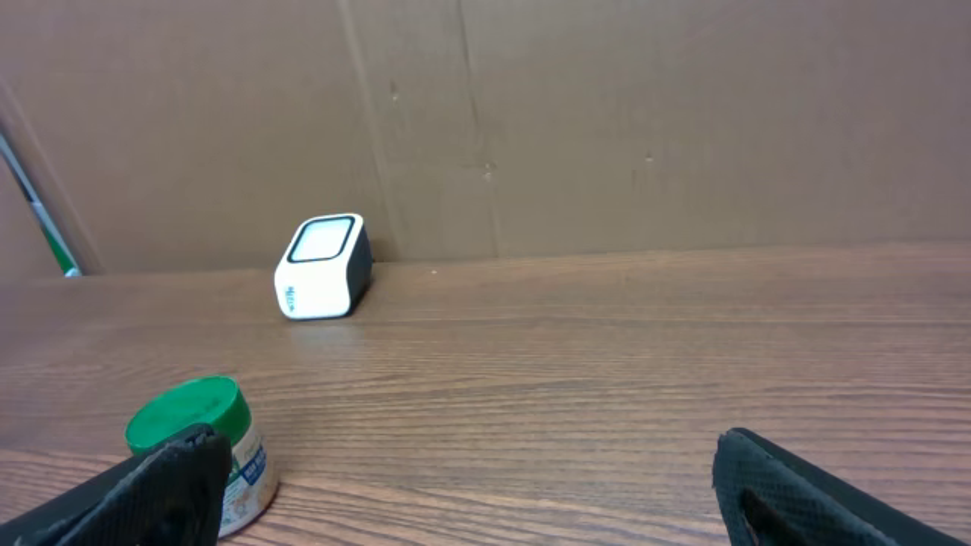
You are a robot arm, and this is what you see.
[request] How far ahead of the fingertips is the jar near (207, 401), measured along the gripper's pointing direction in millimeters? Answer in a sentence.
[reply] It's 176 millimetres.
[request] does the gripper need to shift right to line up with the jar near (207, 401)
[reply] No.
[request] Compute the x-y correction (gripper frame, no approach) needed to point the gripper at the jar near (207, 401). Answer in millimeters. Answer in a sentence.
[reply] It's 176 millimetres to the left and 134 millimetres down.
